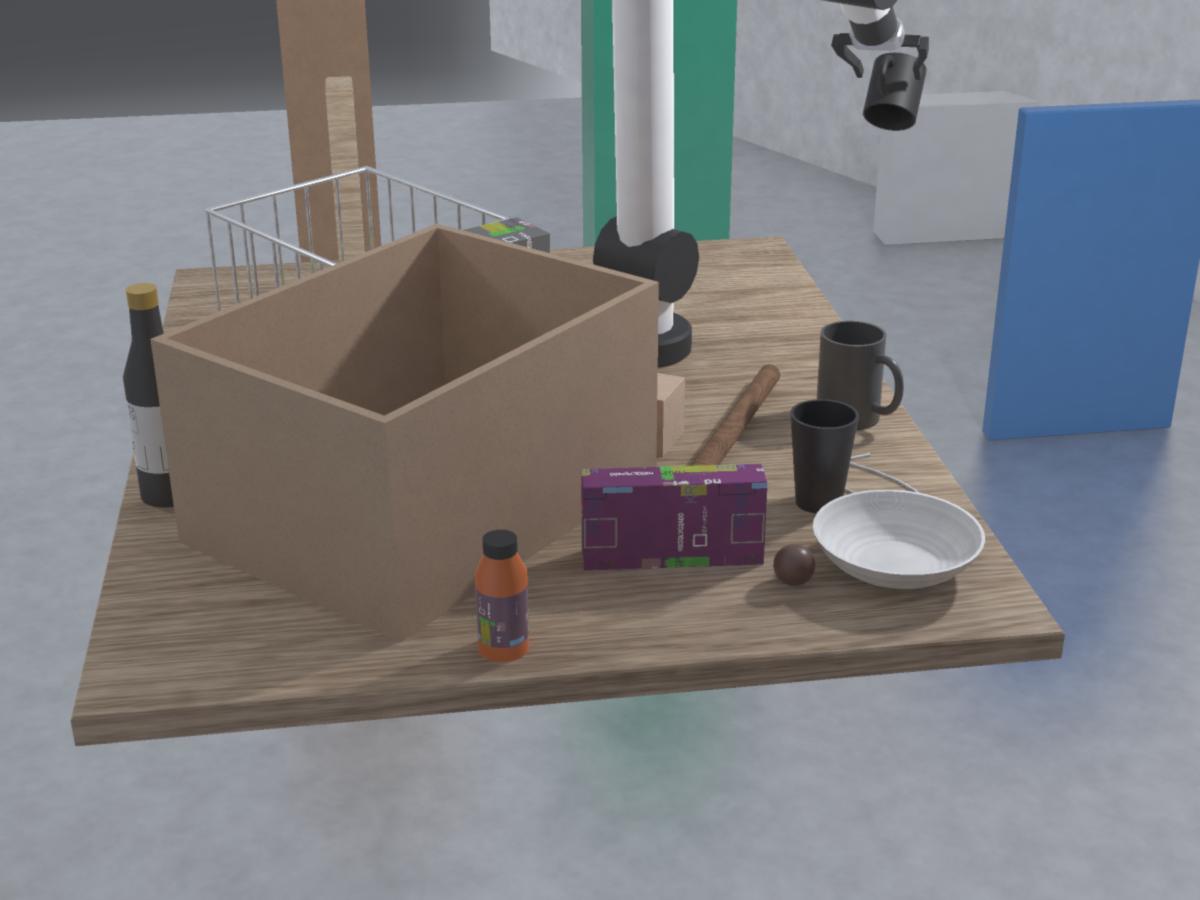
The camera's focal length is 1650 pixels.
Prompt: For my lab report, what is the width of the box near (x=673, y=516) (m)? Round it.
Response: 0.1 m

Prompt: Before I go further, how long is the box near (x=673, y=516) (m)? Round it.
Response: 0.2 m

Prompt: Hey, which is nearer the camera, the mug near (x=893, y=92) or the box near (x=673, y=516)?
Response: The box

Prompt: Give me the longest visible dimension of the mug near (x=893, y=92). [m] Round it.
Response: 0.1 m

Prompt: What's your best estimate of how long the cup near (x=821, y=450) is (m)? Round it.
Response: 0.1 m

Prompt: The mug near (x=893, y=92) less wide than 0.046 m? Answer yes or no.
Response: No

